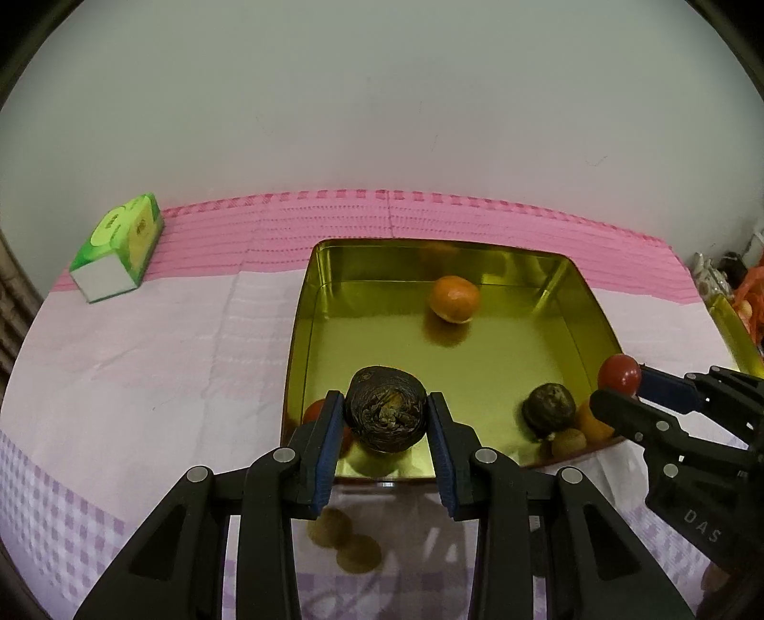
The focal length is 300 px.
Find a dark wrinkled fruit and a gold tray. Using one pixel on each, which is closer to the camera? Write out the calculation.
Dark wrinkled fruit: pixel (386, 399), depth ≈ 10.8 cm
Gold tray: pixel (539, 328), depth ≈ 24.4 cm
Depths: 10.8 < 24.4
Closer: dark wrinkled fruit
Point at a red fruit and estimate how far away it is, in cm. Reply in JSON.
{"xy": [619, 373], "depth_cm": 11.5}
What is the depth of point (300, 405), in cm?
17.2
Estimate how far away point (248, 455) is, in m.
0.165
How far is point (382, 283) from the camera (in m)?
0.264
